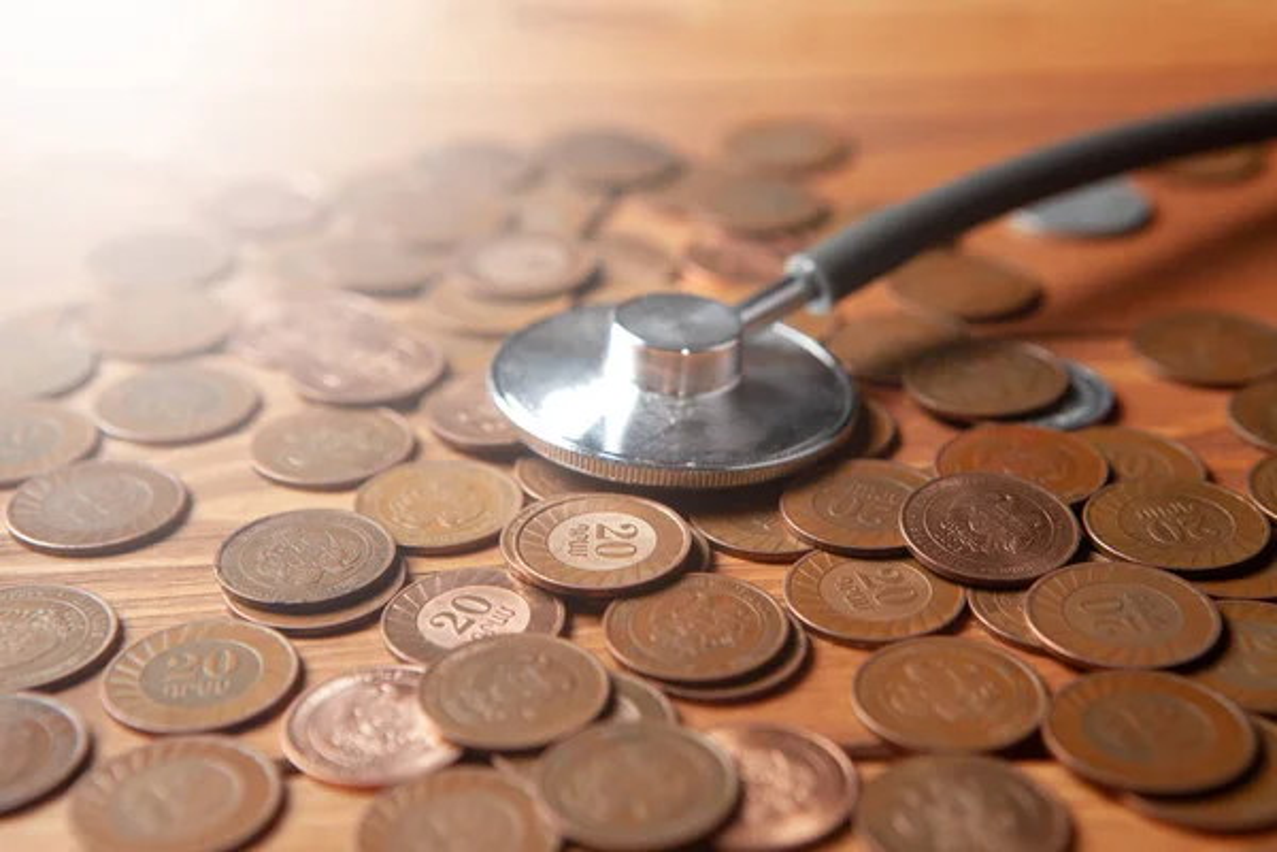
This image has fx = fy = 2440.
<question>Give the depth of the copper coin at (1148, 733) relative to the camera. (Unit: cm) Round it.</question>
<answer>24 centimetres</answer>
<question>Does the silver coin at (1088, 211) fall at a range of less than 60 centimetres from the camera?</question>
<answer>yes</answer>
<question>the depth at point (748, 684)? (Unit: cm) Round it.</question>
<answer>25 centimetres</answer>
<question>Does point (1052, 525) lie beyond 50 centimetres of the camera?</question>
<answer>no</answer>
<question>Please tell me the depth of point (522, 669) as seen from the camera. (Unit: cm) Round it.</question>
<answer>24 centimetres</answer>
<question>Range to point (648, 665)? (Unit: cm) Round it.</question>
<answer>25 centimetres</answer>
